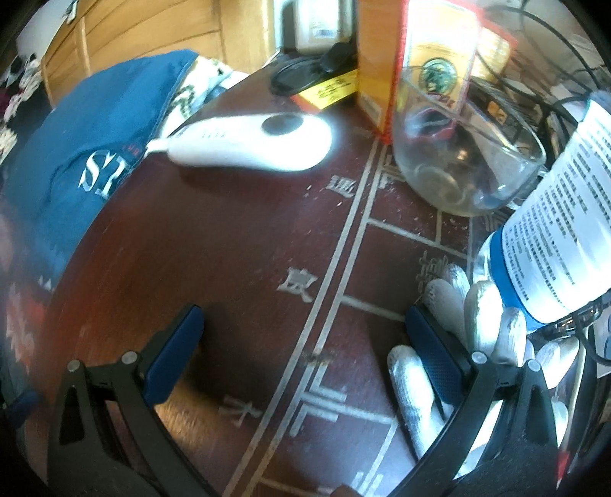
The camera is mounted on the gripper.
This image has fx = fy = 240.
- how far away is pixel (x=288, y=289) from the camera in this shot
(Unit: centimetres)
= 11
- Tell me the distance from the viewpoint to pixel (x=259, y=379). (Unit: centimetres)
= 9
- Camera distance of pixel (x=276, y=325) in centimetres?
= 10
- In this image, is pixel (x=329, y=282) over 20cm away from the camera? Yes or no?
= No
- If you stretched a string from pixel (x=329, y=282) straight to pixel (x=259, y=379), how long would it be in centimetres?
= 6
